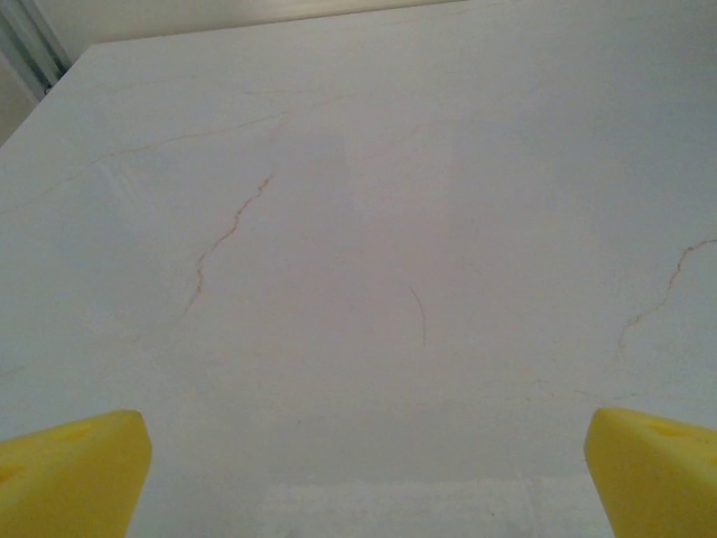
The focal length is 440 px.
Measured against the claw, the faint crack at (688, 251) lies right.
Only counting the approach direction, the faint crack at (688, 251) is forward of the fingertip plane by 104 millimetres.
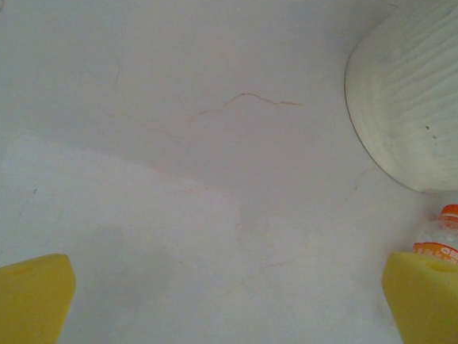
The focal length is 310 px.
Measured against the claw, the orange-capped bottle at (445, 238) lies right.
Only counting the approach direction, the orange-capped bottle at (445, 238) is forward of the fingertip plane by 170 millimetres.
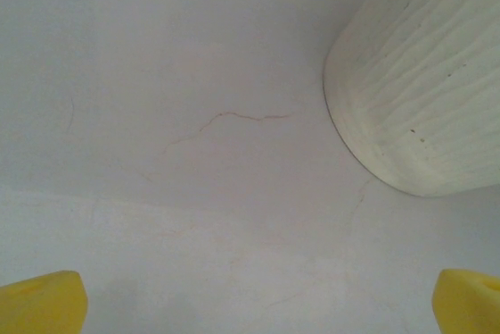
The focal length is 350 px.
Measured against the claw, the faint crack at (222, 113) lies left.
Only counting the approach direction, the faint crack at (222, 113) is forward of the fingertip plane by 234 millimetres.
